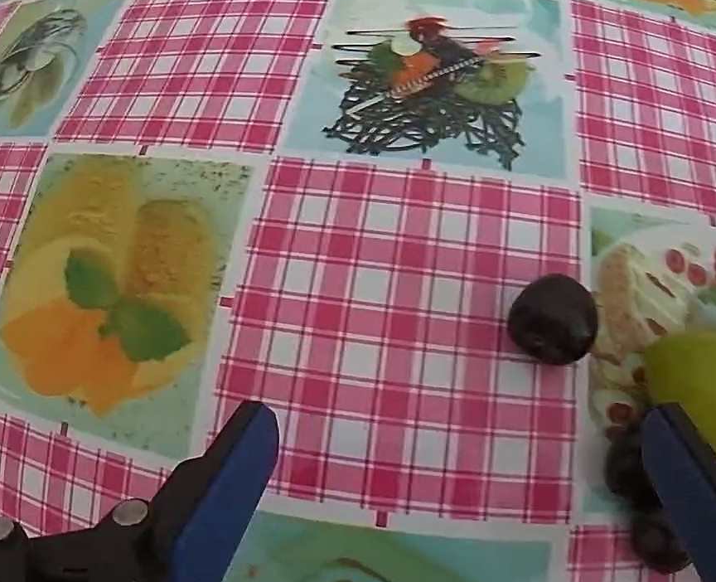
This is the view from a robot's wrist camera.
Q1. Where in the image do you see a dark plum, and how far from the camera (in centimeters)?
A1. (553, 319), 14.8 cm

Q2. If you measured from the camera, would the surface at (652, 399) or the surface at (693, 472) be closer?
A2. The surface at (693, 472), it seems.

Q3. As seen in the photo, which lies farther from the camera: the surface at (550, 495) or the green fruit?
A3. I'd go with the surface at (550, 495).

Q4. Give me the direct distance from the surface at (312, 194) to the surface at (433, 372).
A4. Around 8.2 cm, point to point.

